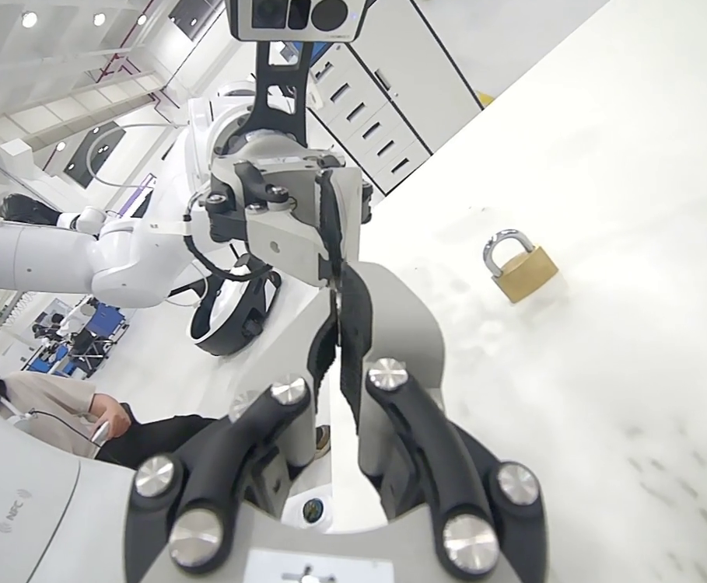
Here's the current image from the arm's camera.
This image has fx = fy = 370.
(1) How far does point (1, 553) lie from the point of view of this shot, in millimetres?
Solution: Looks like 259 mm.
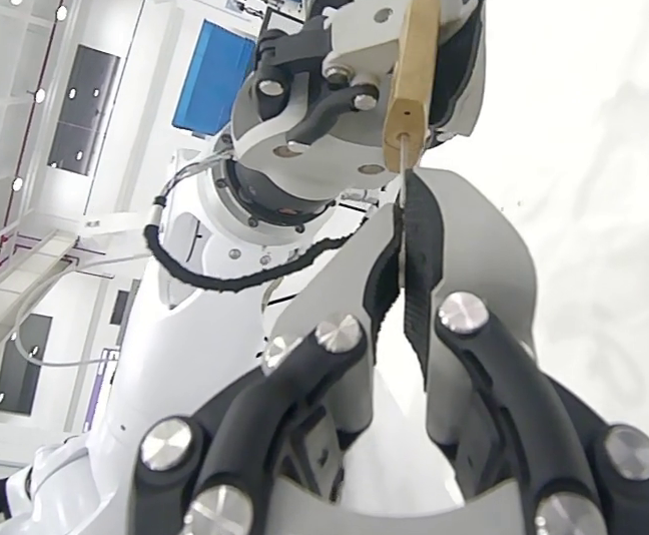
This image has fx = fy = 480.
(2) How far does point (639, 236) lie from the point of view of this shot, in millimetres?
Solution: Looks like 268 mm.
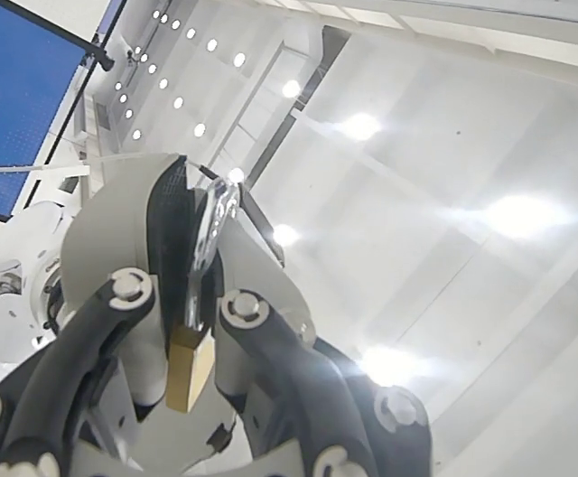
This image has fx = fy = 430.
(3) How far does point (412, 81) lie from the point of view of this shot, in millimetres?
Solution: Looks like 7852 mm.
